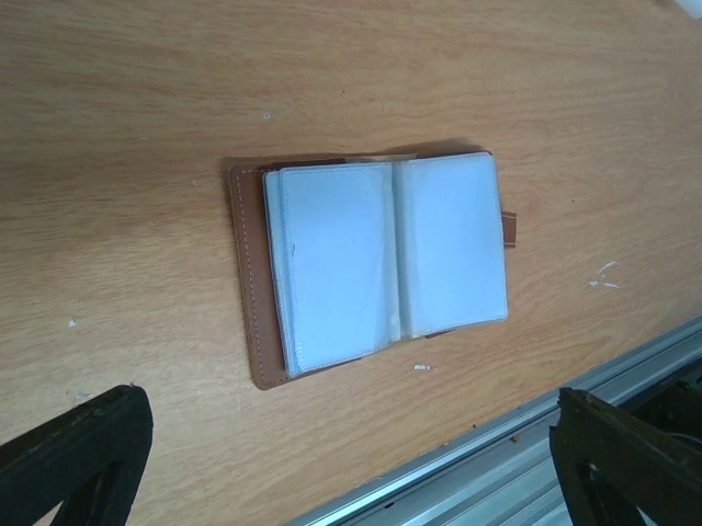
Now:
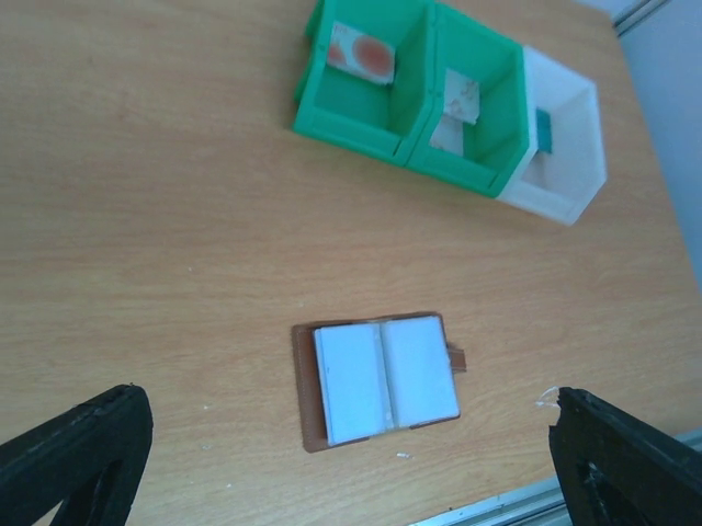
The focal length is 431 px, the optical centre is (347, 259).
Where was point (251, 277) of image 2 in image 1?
[154, 45]
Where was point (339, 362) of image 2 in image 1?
[338, 231]
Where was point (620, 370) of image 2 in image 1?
[680, 238]
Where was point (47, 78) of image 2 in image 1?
out of view
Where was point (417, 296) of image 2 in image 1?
[467, 116]
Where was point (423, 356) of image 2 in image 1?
[475, 223]
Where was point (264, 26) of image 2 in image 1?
out of view
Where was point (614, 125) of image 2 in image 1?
out of view
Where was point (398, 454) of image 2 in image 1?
[416, 366]
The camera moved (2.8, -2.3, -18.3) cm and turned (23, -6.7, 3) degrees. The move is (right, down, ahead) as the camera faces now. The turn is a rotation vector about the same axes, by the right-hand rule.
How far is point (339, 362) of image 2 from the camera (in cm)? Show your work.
Same point in image 1: (338, 231)
Lens distortion: small
With the camera's turn undone = (338, 231) rotated by (-23, 6.7, -3) degrees = (393, 409)
Disparity in x = 393 - 339 = 54 px
Pixels from centre = 393 - 347 = 46 px
Depth = (focal length * move right - pixels from centre * move ahead) / disparity = (431 * 2.8 - 46 * (-18.3)) / 54 = (1206.8 - (-841.8)) / 54 = 2048.6 / 54 = 37.9 cm
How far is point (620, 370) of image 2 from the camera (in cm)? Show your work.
Same point in image 1: (680, 238)
Lens distortion: small
With the camera's turn undone = (680, 238) rotated by (-23, 6.7, -3) degrees = (796, 403)
Disparity in x = 796 - 620 = 176 px
Pixels from centre = 796 - 347 = 449 px
Depth = (focal length * move right - pixels from centre * move ahead) / disparity = (431 * 2.8 - 449 * (-18.3)) / 176 = (1206.8 - (-8216.7)) / 176 = 9423.5 / 176 = 53.5 cm
